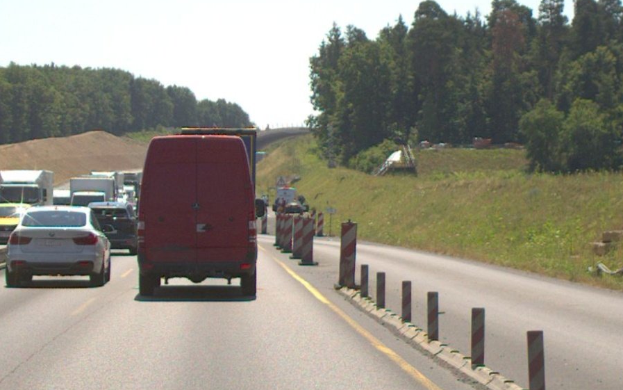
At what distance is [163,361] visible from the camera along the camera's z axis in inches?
885

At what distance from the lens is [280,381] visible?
20260mm

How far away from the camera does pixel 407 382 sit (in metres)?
20.3

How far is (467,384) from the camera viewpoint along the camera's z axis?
20.0 meters

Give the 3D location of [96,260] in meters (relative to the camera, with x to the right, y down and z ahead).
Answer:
(-3.84, 1.16, 42.42)

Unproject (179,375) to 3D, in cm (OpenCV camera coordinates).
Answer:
(-114, 156, 2060)

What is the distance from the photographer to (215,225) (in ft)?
124

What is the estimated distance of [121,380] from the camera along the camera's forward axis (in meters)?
20.3

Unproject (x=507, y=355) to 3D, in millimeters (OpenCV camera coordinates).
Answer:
(1968, 1601, 23992)

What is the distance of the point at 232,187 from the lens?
124ft

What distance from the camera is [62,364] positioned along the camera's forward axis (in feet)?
73.0

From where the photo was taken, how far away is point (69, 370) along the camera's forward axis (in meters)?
21.4
